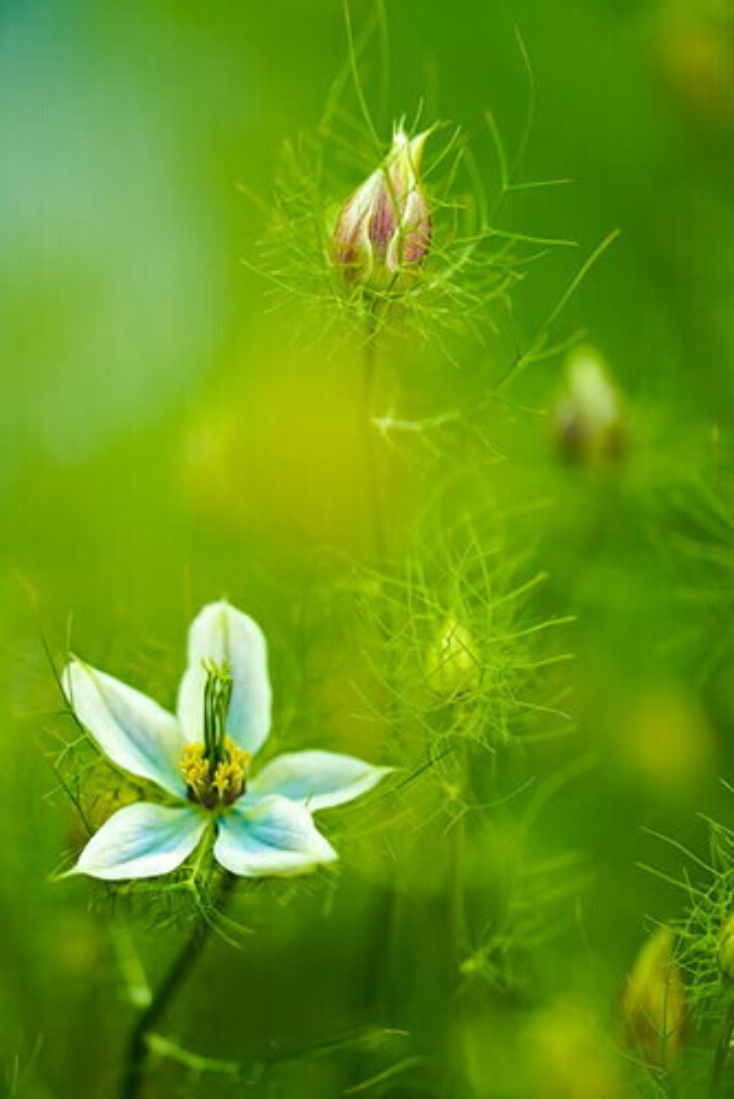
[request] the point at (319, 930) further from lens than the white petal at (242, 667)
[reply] Yes
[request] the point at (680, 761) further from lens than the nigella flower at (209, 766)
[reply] Yes
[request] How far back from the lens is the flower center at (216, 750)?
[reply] 29.9cm
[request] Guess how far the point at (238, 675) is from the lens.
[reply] 30.9cm
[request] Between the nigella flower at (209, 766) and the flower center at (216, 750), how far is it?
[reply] 0.2cm
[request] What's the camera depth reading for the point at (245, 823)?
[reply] 29.6cm
